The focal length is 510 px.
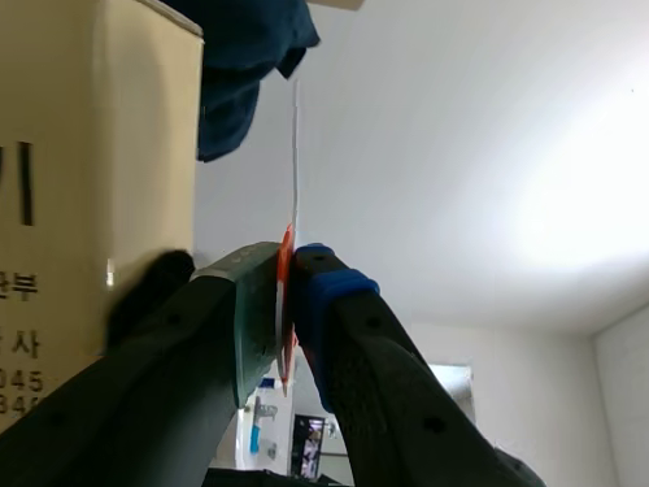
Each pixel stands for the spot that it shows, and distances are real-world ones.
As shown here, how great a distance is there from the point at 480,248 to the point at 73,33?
6.193 feet

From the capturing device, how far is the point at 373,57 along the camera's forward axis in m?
1.185

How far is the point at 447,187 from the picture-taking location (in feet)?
5.216

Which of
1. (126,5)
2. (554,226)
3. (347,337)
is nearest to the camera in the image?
(347,337)

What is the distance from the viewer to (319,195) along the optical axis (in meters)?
1.706

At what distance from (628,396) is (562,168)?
1.380 metres

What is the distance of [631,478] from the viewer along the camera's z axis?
2170mm

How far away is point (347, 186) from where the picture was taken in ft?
5.395

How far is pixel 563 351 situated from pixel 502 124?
165.3cm

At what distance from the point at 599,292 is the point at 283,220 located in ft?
4.461

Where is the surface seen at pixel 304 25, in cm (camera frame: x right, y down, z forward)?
(-2.4, -26.2, 61.0)

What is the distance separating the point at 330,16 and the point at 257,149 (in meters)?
0.521

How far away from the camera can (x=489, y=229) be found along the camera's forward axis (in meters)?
1.765

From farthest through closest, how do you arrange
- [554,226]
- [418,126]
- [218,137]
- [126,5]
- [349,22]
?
1. [554,226]
2. [418,126]
3. [349,22]
4. [218,137]
5. [126,5]

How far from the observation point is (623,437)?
2.237 meters

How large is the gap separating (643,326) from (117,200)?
2508 millimetres

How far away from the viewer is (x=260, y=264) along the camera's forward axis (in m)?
0.109

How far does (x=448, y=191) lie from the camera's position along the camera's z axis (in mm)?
1603

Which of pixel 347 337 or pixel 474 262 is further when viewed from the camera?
pixel 474 262

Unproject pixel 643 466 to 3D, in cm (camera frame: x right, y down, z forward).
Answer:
(136.3, 95.6, 210.2)

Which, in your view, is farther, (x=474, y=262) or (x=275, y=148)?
(x=474, y=262)

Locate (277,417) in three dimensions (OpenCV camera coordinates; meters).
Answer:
(-0.229, 0.841, 2.448)

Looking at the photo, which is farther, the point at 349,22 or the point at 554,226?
the point at 554,226
